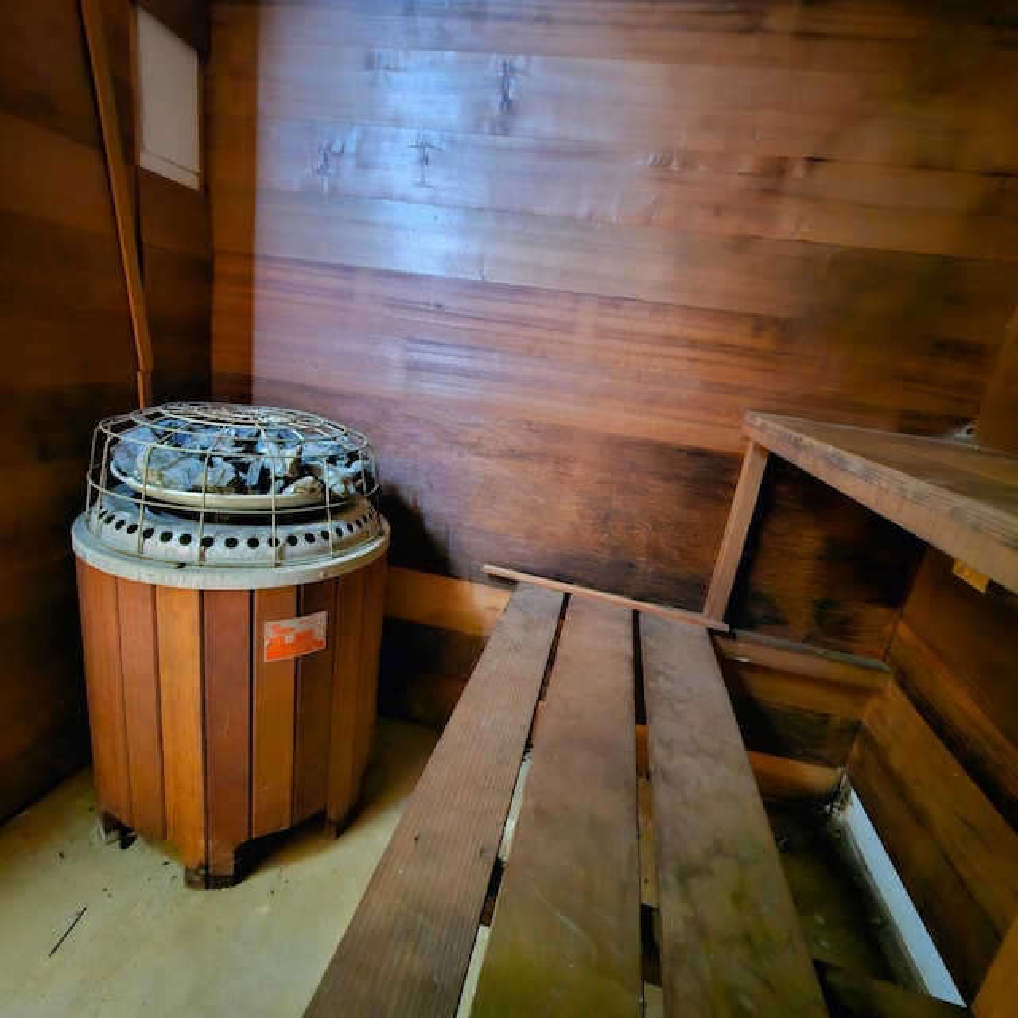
### Work out how long the metal cage over stones is. Use millimetres.
409mm.

### What does the vertical wood slat on heater seen at [226, 724] measure lengthwise (millimetres)?
Maybe 409mm.

### Using depth, how far is the sauna heater seen at [229, 622] from the metal cage over stones seen at [231, 485] (millimetres)?
Around 185mm.

